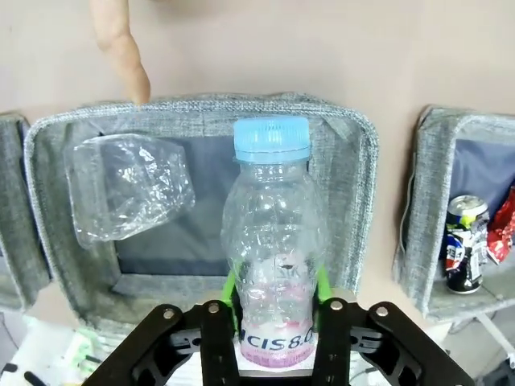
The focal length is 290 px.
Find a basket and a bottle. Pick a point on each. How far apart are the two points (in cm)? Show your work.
Basket: at (346, 161), depth ≈ 24.8 cm
Bottle: at (273, 242), depth ≈ 10.5 cm
Difference in the image plane ≈ 8.5 cm
Depth difference = 24.8 - 10.5 = 14.3 cm
Total distance = √(difference in the image plane² + depth difference²) = √(8.5² + 14.3²) = 16.6 cm
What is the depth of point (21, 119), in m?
0.24
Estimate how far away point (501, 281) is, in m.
0.30
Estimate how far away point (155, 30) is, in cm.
23.5
